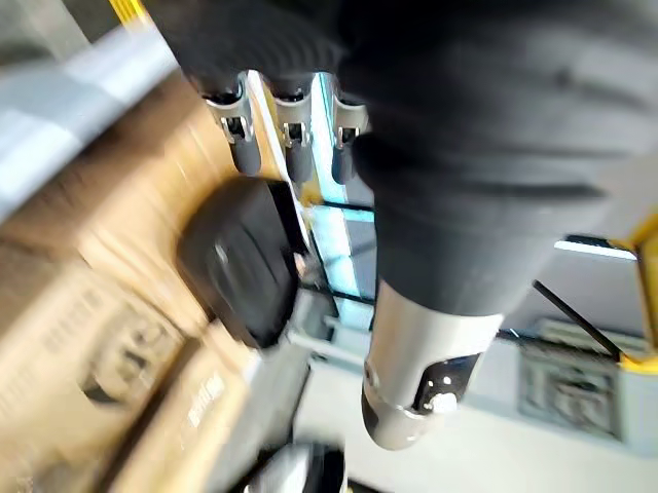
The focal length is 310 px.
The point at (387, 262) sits 2.9 in from the camera.
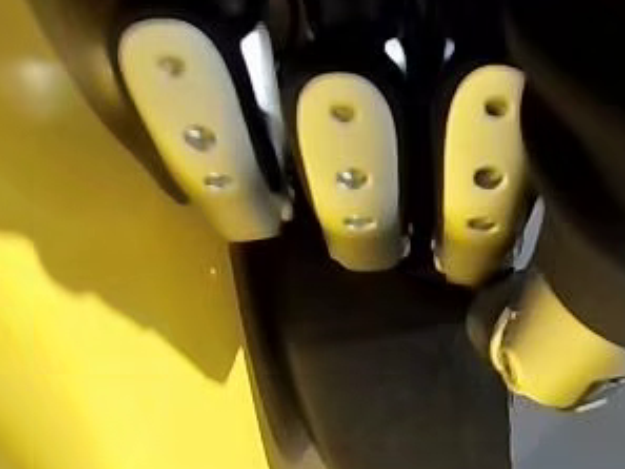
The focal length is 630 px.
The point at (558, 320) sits 3.2 in from the camera.
